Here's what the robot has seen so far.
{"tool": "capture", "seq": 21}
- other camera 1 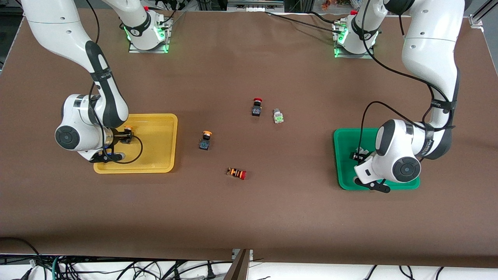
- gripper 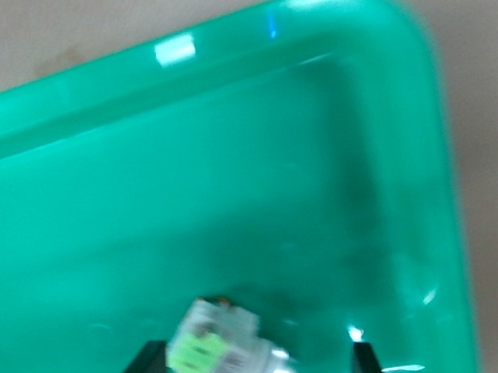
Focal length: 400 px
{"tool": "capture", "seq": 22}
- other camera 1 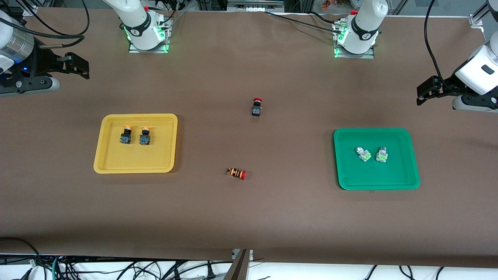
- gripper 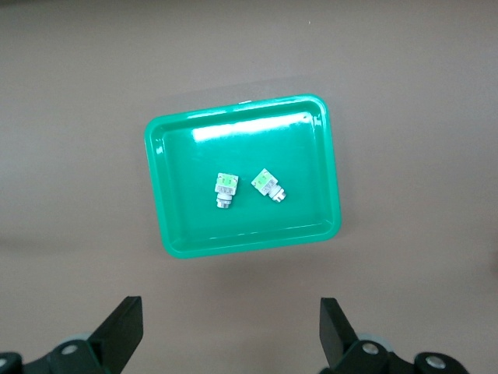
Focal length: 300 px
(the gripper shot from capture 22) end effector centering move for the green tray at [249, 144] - 0 in right / 4 in up
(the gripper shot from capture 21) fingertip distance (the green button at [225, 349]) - 2 in
